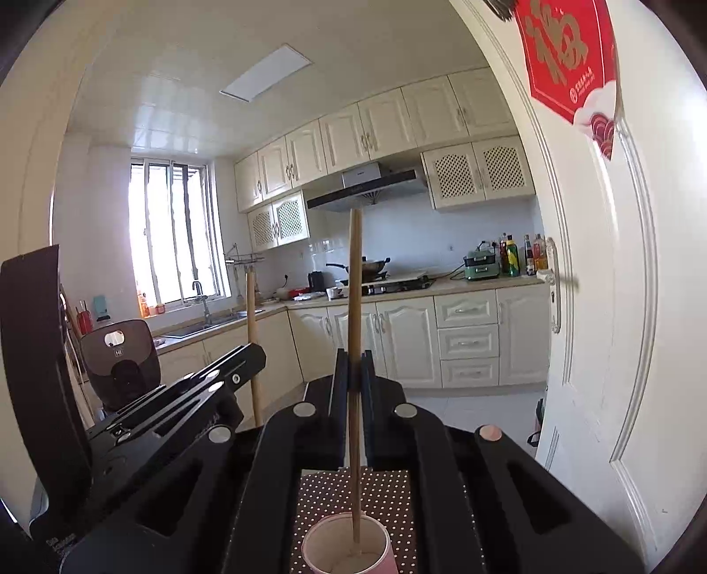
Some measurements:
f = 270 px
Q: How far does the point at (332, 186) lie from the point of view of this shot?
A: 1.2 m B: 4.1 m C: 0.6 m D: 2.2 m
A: D
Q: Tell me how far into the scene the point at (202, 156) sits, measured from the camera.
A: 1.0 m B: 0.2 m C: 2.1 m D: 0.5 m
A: C
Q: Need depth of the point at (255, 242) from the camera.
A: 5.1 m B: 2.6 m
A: B
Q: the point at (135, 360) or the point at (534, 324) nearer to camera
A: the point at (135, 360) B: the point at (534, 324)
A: A
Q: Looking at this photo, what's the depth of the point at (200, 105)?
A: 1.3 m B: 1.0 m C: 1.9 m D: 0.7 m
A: A
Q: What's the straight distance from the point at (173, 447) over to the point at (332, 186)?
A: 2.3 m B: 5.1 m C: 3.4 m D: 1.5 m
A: A
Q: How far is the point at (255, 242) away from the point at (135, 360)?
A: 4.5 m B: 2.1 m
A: B
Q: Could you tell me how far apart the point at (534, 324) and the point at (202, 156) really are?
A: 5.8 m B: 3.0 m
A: B
